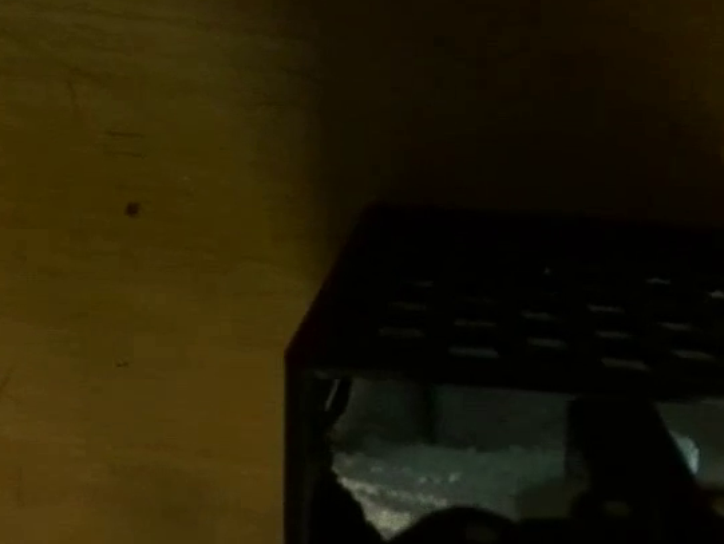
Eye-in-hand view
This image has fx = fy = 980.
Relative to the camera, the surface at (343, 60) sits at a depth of 30.4 centimeters.
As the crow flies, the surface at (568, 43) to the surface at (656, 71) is 2.8 centimeters.
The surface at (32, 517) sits 36.8 centimeters from the camera.
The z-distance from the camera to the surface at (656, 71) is 29.3 centimeters.
